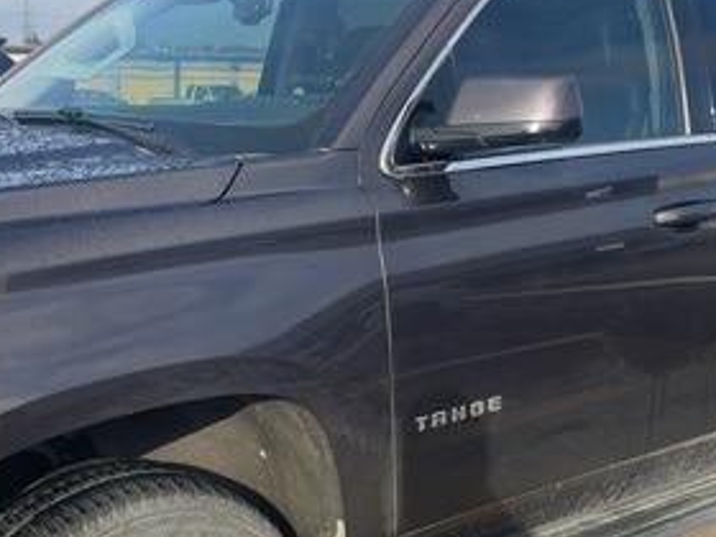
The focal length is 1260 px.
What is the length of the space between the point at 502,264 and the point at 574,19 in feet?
2.63

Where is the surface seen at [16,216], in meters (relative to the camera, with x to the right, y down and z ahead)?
(-0.61, -0.09, 2.24)

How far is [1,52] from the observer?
9670mm

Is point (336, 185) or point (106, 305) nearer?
point (106, 305)

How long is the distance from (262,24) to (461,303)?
107 centimetres

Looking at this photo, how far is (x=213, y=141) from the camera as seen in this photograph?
2810 mm

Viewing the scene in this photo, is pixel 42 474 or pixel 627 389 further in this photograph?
pixel 627 389

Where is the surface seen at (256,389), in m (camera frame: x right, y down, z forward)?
(-0.19, 0.23, 2.42)

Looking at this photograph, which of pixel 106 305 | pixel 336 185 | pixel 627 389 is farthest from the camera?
pixel 627 389

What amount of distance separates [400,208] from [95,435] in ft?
2.61

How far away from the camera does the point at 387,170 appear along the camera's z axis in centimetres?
271

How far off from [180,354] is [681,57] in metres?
1.85

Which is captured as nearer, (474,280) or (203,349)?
(203,349)

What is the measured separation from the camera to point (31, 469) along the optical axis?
238cm

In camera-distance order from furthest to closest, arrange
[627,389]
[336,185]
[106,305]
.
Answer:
[627,389] > [336,185] > [106,305]

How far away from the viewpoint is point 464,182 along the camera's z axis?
9.30ft

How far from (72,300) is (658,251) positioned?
164 cm

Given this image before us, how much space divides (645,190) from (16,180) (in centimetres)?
161

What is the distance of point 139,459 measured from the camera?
8.16ft

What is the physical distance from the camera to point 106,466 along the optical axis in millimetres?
2375

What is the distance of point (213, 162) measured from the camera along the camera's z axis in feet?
8.39

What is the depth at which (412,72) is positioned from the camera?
2.84 m

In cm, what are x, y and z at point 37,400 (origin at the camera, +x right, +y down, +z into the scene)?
(-54, 22, 210)
